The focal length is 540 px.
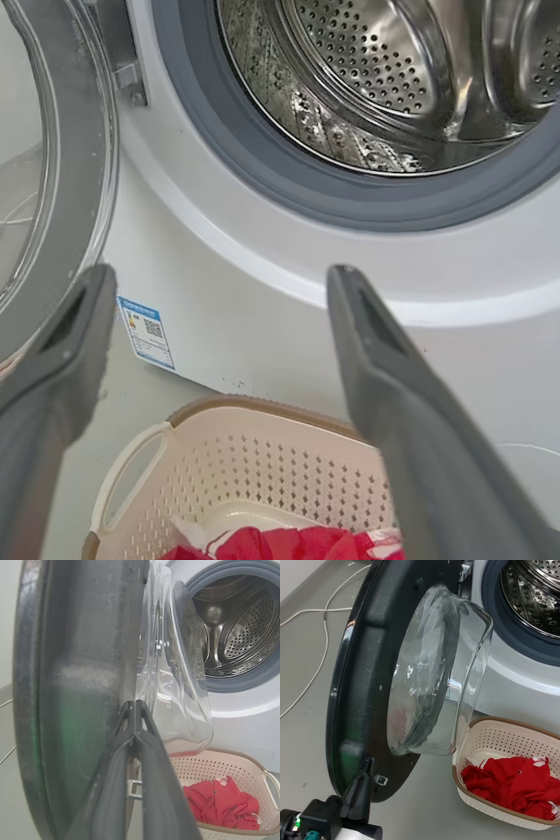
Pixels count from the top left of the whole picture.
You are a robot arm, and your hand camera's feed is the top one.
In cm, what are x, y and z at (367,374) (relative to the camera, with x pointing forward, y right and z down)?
(9.0, 1.4, 1.5)

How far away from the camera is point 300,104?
0.779 meters

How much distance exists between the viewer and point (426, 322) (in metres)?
0.478

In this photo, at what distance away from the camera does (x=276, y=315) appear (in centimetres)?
56.0

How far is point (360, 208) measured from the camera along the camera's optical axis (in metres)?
0.464

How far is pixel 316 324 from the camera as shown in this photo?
54.1cm

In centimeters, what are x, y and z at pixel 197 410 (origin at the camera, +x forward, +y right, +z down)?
(53.9, -8.4, 13.0)

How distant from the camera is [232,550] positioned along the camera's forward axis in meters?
0.531

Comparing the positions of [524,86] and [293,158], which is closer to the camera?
[293,158]

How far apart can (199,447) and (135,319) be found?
0.216 m

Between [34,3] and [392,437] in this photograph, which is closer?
[392,437]

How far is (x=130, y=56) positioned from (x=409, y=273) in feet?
1.035

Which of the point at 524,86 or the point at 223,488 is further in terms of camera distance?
the point at 524,86

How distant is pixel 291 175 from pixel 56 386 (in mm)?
426

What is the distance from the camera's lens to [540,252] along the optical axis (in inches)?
16.33

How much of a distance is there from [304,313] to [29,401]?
0.467 metres

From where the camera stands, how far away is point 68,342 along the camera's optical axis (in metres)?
0.088
